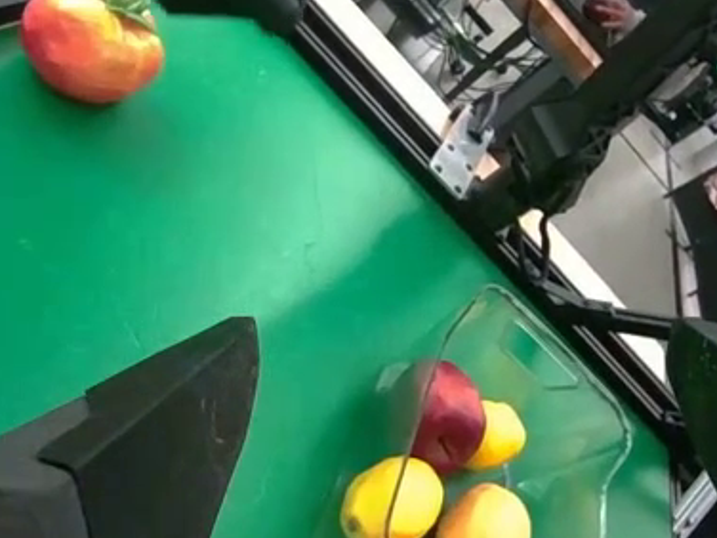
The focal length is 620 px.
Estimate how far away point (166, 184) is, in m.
0.420
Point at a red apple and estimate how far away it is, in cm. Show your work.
Pixel: (450, 414)
Edge pixels: (435, 361), (453, 470)
Size in pixels = sqrt((453 - 435)**2 + (470 - 361)**2) = 110 px
Real size ~ 7.2 cm
Depth = focal length * real size / size in pixels = 620 * 7.2 / 110 = 40.6 cm
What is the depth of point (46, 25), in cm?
35.5
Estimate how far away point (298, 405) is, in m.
0.402
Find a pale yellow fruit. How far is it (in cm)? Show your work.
Pixel: (374, 491)
Edge pixels: (345, 534), (437, 477)
Size in pixels = sqrt((437 - 345)**2 + (534 - 477)**2) = 108 px
Real size ~ 6.3 cm
Depth = focal length * real size / size in pixels = 620 * 6.3 / 108 = 36.2 cm
